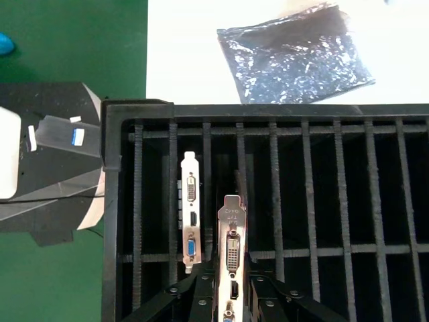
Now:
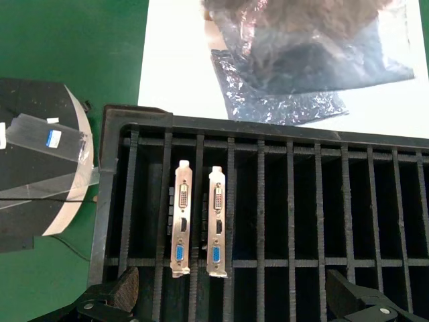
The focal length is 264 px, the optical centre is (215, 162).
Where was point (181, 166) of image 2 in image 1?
[186, 158]
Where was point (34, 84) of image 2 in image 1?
[55, 85]
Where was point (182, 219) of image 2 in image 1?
[191, 212]
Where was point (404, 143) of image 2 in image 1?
out of view
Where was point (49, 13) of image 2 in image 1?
[63, 14]
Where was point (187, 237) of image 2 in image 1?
[198, 231]
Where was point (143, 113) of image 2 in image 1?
[142, 105]
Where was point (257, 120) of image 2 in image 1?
[271, 100]
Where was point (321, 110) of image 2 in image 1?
[342, 82]
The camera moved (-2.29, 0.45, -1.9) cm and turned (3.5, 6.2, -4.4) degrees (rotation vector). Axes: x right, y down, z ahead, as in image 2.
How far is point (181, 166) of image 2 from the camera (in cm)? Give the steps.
Same point in image 1: (186, 158)
Lens distortion: small
Corrected for the turn = (186, 158) rotated by (-3.5, -6.2, 4.4) degrees = (156, 171)
Parallax in x = 156 − 181 = -25 px
Pixels from centre = 156 − 215 = -59 px
Depth = (focal length × move right − pixels from centre × move ahead) ÷ parallax = (264 × (-2.29) − (-59) × (-1.9)) ÷ (-25) = (-604.56 − 112.1) ÷ (-25) = -716.66 ÷ (-25) = 28.7 cm
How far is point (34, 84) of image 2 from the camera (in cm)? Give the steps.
Same point in image 1: (55, 85)
Lens distortion: small
Corrected for the turn = (55, 85) rotated by (-3.5, -6.2, 4.4) degrees = (23, 83)
Parallax in x = 23 − 34 = -11 px
Pixels from centre = 23 − 215 = -192 px
Depth = (focal length × move right − pixels from centre × move ahead) ÷ parallax = (264 × (-2.29) − (-192) × (-1.9)) ÷ (-11) = (-604.56 − 364.8) ÷ (-11) = -969.36 ÷ (-11) = 88.1 cm
